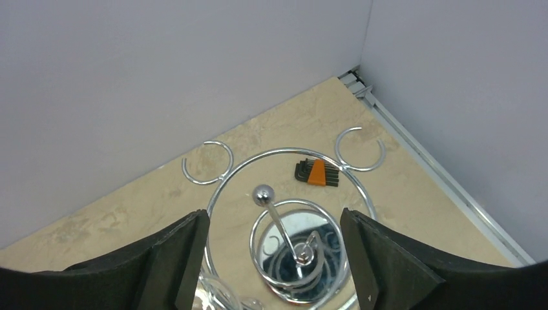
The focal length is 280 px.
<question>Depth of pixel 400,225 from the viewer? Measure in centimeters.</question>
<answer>Around 44.8 cm</answer>
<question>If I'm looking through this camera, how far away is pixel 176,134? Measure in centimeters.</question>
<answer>Around 50.9 cm</answer>
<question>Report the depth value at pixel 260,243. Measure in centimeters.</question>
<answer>Around 45.6 cm</answer>
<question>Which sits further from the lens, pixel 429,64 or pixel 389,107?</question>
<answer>Pixel 389,107</answer>
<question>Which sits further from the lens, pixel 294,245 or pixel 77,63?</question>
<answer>Pixel 294,245</answer>
